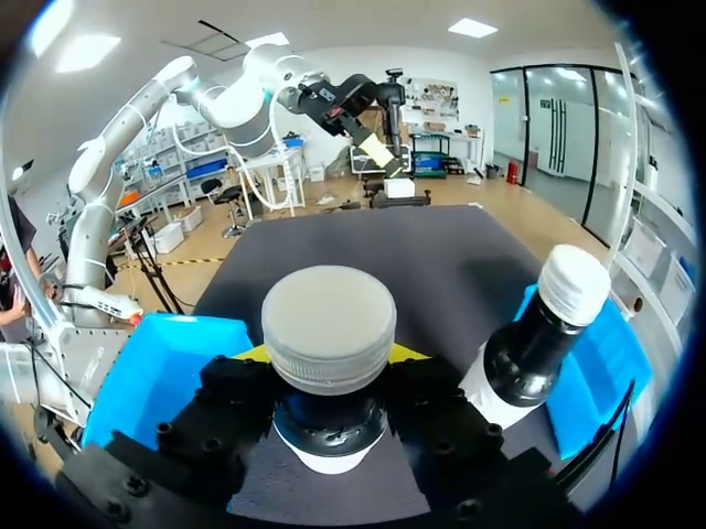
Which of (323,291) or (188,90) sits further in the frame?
(188,90)

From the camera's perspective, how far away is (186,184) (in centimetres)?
364.1

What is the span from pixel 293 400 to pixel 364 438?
3.4cm

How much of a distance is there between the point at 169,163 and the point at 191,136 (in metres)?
0.816

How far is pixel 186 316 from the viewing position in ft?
0.754

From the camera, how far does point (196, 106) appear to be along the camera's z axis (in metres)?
0.422

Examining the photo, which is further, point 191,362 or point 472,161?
point 472,161

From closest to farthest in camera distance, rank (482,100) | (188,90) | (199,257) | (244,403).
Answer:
(244,403), (188,90), (199,257), (482,100)

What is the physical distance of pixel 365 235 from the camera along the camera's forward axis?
506 millimetres

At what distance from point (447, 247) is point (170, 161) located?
5.298 metres

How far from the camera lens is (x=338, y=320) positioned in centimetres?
6.8

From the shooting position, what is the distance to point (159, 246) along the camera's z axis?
6.994ft

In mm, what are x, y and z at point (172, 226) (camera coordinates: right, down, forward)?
(-2039, -381, 2304)

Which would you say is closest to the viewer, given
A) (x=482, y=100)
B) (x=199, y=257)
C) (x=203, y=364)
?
(x=203, y=364)

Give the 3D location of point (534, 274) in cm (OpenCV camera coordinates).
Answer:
(37.4, 3.4, 33.2)

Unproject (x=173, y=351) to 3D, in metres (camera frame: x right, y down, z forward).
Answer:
(-0.245, 0.138, 0.260)

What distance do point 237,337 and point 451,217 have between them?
21.77 inches

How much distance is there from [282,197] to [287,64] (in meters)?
3.021

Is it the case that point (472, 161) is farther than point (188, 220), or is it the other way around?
point (472, 161)

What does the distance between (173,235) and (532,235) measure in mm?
3983

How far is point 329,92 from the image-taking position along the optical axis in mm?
286

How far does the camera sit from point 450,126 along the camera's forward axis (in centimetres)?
367.8

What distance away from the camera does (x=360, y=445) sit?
0.072m
